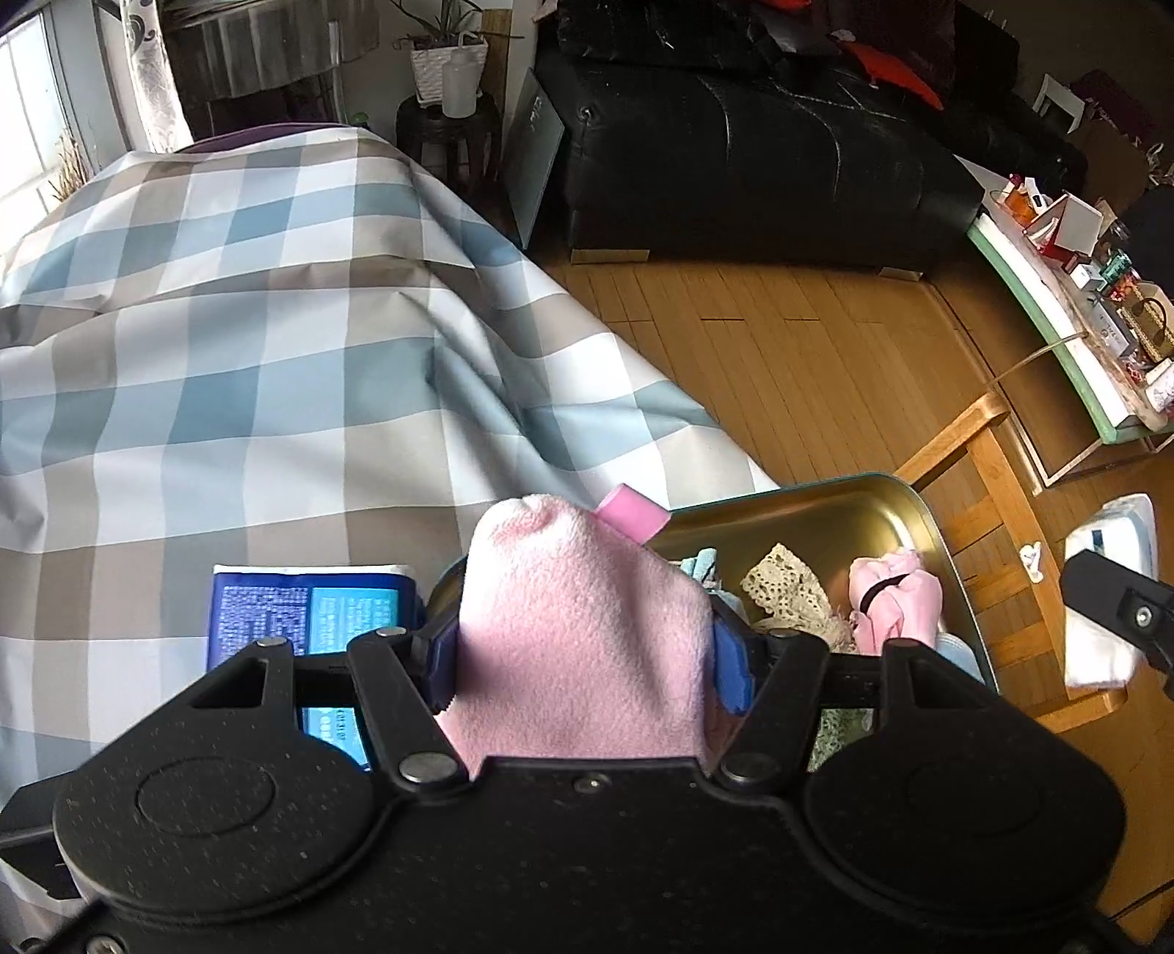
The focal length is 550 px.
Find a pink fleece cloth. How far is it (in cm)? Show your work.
Position in the image: (580, 624)
Opposite edges: (459, 635), (712, 634)
Apparent size = √((712 - 459)² + (635 - 634)²) = 253 px
Real size ≈ 5.7 cm
Distance from the camera = focal length · real size / apparent size = 550 · 5.7 / 253 = 12.4 cm
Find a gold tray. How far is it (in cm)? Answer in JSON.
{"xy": [918, 514], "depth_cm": 30.4}
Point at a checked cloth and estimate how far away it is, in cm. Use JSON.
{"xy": [257, 353], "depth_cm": 32.3}
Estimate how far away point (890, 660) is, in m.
0.08
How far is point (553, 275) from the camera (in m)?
0.96
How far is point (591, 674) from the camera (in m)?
0.11
